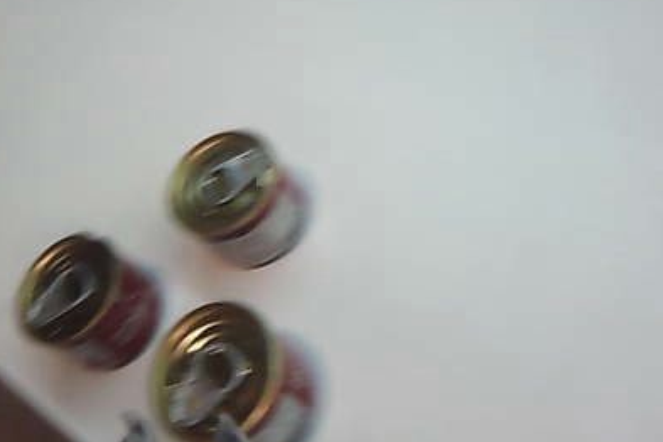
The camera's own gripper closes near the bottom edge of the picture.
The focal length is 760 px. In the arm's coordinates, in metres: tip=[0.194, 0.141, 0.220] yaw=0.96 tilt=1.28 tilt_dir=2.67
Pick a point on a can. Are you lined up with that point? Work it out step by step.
Can: at (221, 363)
Where the gripper would land, going straight down: below the picture
Error right in the picture ≈ -0.080 m
Error up in the picture ≈ 0.086 m
Picture right, in the arm's axes = (cos(yaw), sin(yaw)) = (cos(0.96), sin(0.96)) = (0.574, 0.819)
Picture up, in the arm's axes = (-sin(yaw), cos(yaw)) = (-0.819, 0.574)
Move = error right * picture right + error up * picture up = -0.080 * (0.574, 0.819) + 0.086 * (-0.819, 0.574) = (-0.116, -0.016) m
Goal = tip + move = (0.194, 0.141) + (-0.116, -0.016) = (0.078, 0.125) m
Length of the move = sqrt((-0.116)^2 + (-0.016)^2) = 0.117 m
Lined up (within 0.02 m)? 0.117 >= 0.02, so no
